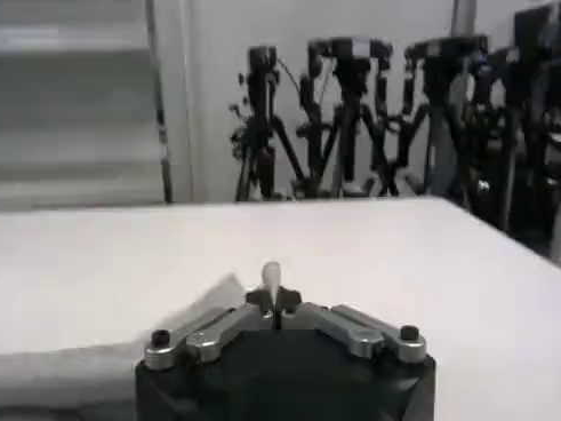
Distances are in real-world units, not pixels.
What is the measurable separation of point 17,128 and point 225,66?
0.74 metres

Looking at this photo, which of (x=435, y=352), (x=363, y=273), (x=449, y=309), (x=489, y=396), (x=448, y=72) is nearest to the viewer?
(x=489, y=396)

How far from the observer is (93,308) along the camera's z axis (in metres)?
0.32

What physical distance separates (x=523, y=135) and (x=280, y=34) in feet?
2.88

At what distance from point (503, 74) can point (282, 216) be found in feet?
3.41

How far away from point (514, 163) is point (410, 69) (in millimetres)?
434

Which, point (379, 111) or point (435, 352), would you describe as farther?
point (379, 111)

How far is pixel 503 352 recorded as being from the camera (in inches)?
10.32

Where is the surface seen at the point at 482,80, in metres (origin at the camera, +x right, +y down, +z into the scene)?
(0.538, -0.345, 1.035)

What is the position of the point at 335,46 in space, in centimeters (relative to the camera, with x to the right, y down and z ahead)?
(14.6, -44.1, 103.4)

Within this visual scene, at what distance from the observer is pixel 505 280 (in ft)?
1.17

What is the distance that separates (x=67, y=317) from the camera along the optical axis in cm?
30.8

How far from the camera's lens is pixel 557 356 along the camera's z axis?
0.851 ft

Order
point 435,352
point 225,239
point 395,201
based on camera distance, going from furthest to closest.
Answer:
point 395,201 → point 225,239 → point 435,352

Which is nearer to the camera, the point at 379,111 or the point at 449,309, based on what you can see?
the point at 449,309

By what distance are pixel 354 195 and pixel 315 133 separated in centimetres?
25.1

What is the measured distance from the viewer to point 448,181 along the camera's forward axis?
1164mm

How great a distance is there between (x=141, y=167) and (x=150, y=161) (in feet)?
0.24

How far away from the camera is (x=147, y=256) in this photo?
0.42 metres

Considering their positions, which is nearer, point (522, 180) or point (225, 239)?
point (225, 239)

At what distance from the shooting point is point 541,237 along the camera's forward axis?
1.31 metres

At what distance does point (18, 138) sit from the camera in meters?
1.22

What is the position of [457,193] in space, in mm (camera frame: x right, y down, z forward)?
(526, -49, 1149)
